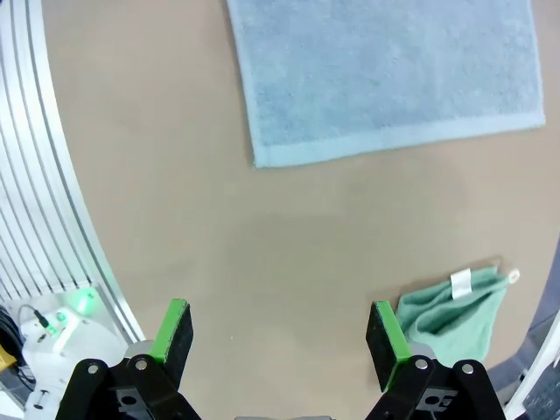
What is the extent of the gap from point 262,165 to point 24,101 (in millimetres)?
363

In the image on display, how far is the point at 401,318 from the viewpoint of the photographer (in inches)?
12.79

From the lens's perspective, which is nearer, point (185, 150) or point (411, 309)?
point (185, 150)

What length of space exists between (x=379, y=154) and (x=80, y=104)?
0.857 ft

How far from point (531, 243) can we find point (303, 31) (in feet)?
1.33

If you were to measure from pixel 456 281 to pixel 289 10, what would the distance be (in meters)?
0.34

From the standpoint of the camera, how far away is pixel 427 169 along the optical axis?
28.0cm

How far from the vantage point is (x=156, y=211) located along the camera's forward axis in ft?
0.85

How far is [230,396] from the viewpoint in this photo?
1.214 feet

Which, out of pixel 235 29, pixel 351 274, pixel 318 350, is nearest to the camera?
pixel 235 29

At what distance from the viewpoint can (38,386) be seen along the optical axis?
0.986ft

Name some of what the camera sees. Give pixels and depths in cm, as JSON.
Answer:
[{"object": "mint green towel", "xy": [451, 314], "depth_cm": 32.1}, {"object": "blue-grey towel", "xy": [386, 71], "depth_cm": 23.9}]

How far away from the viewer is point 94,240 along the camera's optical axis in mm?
406

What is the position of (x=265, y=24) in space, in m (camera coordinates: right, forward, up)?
(-0.013, 0.214, 0.148)

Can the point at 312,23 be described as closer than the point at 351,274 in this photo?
Yes

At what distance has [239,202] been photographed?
26.7 centimetres

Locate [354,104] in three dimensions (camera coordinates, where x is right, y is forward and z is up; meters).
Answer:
(0.061, 0.247, 0.093)

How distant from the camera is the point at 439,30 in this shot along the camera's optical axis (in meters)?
0.23
